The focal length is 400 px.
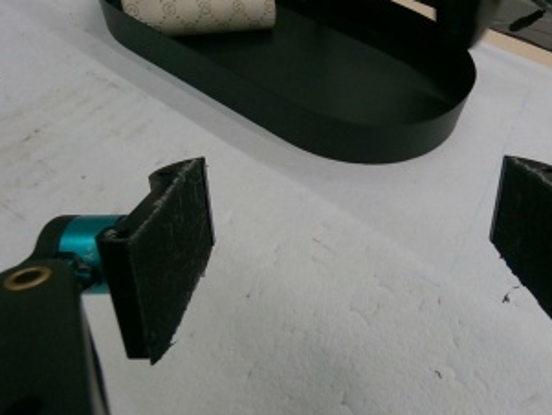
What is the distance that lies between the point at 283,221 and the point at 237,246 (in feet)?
0.09

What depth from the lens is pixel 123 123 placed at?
246 mm

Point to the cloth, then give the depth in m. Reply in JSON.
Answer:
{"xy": [202, 6], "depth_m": 0.289}

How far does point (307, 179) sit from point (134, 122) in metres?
0.11

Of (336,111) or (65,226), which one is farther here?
(336,111)

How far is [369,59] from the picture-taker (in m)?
0.30

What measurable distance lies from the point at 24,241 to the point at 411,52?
27.8cm

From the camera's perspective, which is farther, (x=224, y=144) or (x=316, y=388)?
(x=224, y=144)

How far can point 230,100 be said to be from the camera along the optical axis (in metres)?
0.25

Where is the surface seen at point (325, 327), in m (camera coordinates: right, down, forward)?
(0.021, 0.051, 0.169)

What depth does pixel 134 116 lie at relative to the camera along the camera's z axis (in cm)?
25.1

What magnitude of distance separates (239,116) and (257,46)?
0.08 metres

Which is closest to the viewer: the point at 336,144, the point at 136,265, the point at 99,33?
the point at 136,265

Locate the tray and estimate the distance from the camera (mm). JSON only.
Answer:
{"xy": [336, 122], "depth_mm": 213}

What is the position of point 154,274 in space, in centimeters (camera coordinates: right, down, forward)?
(-2.4, 1.3, 8.3)

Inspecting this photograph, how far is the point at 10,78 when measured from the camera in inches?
10.64

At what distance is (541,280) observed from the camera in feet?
0.28

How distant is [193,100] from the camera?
262 mm

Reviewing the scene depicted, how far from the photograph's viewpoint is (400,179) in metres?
0.22
